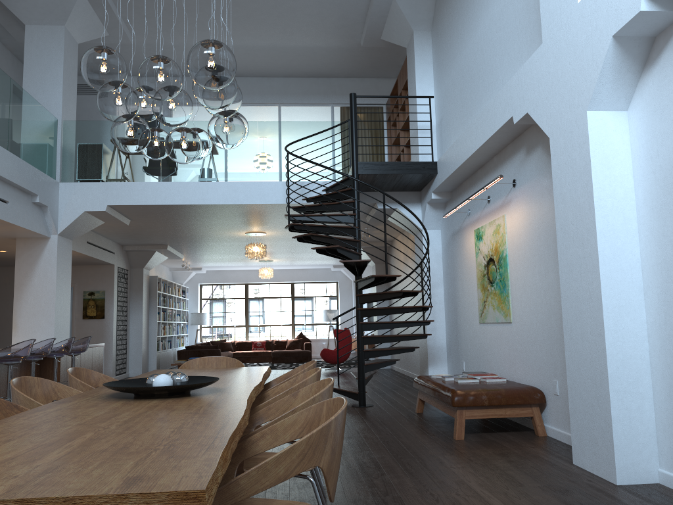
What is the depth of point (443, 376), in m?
6.746
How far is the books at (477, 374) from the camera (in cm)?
683.5
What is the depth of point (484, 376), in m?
6.497
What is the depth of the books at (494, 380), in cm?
619.0
